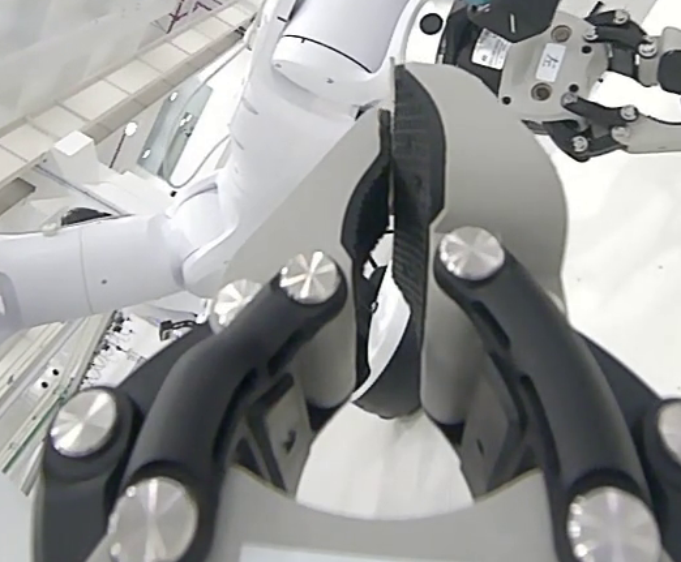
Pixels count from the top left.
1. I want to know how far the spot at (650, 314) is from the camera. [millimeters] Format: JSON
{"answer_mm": 397}
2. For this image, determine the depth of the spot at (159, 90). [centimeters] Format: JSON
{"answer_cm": 638.4}
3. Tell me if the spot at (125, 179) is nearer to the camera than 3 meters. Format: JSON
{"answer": false}
